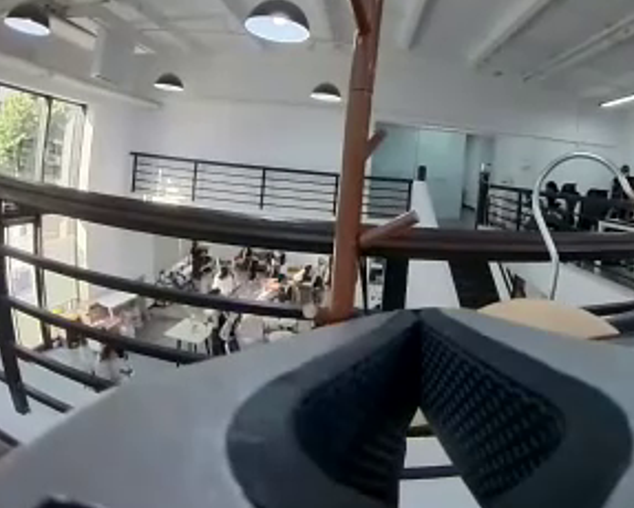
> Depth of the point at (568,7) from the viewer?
8.9 ft
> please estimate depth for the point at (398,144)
19.4 ft
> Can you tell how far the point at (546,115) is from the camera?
16.4 ft
